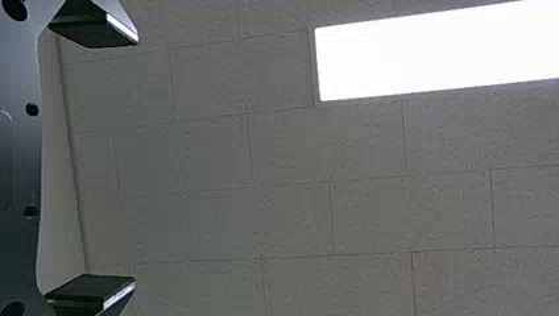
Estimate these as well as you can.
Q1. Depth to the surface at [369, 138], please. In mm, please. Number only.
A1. 1091

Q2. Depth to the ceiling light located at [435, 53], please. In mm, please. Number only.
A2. 1043

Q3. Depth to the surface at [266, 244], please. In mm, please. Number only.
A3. 1163

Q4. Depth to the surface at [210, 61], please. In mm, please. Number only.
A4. 1137

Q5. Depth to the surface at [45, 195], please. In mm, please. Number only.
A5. 1087

